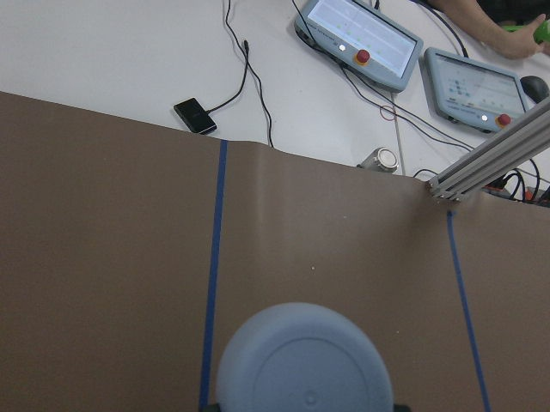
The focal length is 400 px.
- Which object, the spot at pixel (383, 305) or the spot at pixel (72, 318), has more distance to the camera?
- Of the two, the spot at pixel (383, 305) and the spot at pixel (72, 318), the farther is the spot at pixel (383, 305).
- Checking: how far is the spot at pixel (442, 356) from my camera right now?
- Relative to the camera, the spot at pixel (442, 356) sits at a depth of 57.3 centimetres.
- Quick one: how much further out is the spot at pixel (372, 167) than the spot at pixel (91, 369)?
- The depth of the spot at pixel (372, 167) minus the depth of the spot at pixel (91, 369) comes out to 28.5 centimetres.
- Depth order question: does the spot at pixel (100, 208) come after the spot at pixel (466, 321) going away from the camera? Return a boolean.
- False
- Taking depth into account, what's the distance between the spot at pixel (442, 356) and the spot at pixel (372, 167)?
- From the spot at pixel (442, 356) to the spot at pixel (372, 167) it is 32.5 centimetres.
